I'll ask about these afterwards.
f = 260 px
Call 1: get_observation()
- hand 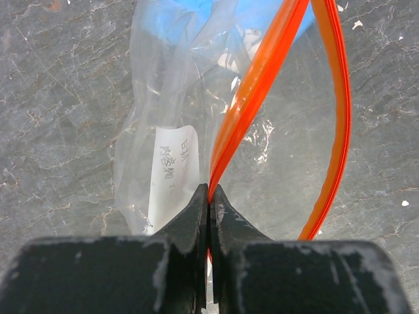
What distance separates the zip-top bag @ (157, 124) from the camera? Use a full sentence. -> The zip-top bag @ (157, 124) appears at a camera distance of 12.1 in.
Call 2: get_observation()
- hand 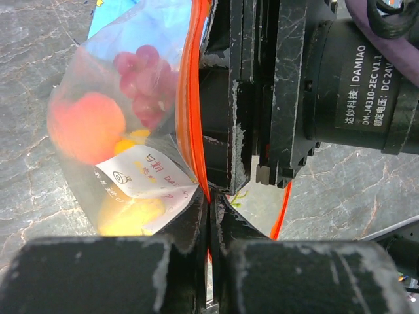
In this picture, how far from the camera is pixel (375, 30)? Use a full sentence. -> From where the picture was taken, pixel (375, 30) is about 3.6 in away.
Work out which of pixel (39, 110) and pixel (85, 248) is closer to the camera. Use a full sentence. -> Measured from the camera, the closer of pixel (39, 110) and pixel (85, 248) is pixel (85, 248).
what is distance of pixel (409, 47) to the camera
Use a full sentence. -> The range from the camera to pixel (409, 47) is 3.5 in.
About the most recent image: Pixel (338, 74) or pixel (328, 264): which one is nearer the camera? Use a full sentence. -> Of pixel (338, 74) and pixel (328, 264), nearest the camera position is pixel (328, 264).
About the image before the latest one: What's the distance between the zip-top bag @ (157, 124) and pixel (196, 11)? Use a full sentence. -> The zip-top bag @ (157, 124) and pixel (196, 11) are 5.3 in apart.
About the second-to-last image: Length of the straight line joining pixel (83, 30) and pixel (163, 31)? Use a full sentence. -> The segment joining pixel (83, 30) and pixel (163, 31) has a length of 3.9 in.
